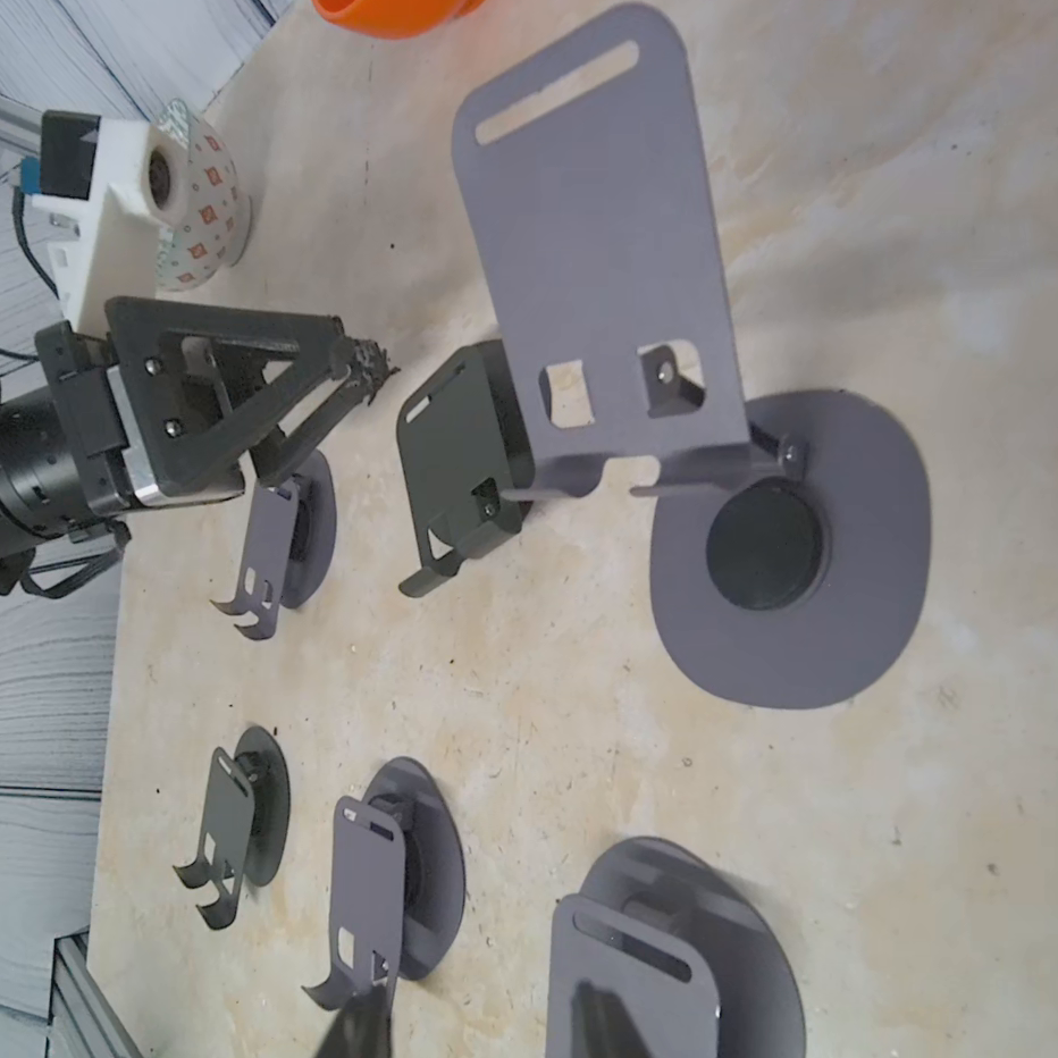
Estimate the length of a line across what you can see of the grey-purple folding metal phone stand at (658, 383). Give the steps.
Real size ≈ 16.1 cm
Opposite edges: (486, 84), (840, 700)
Apparent size = sqrt((840 - 486)^2 + (700 - 84)^2) = 710 px
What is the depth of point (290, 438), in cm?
31.5
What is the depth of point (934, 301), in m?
0.190
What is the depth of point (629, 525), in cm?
25.8
